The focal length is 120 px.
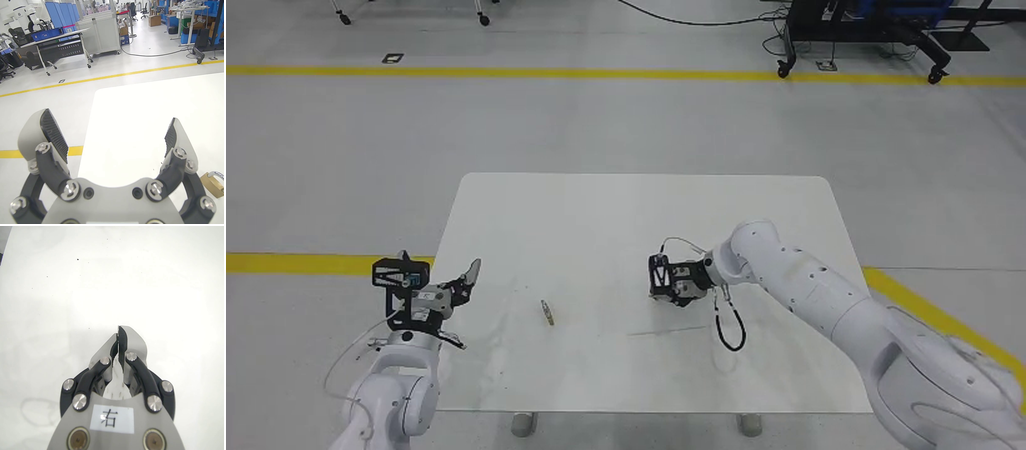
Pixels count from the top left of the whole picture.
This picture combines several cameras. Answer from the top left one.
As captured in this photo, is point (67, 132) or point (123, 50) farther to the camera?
point (123, 50)

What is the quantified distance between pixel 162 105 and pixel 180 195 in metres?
0.26

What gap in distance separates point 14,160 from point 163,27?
5799 mm

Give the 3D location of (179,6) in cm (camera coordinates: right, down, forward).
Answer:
(148.9, -233.2, 235.9)

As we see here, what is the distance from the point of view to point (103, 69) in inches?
100.68

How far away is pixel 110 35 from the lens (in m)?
2.96

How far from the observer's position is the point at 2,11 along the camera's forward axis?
14.990ft

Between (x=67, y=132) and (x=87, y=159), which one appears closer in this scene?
(x=87, y=159)

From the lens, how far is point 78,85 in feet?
7.30

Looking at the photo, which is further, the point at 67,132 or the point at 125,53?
the point at 125,53

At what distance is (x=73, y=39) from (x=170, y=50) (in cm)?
227.7

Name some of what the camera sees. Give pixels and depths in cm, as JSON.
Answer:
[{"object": "lock", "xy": [215, 185], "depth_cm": 19.3}]

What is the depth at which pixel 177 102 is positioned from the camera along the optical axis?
39.0 cm

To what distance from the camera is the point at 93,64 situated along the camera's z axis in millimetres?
2883

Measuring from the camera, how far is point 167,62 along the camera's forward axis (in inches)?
86.38

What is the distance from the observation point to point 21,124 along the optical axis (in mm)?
1719

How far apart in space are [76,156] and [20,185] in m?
0.56

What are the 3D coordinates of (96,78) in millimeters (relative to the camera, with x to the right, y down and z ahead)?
(-304, -669, 2312)
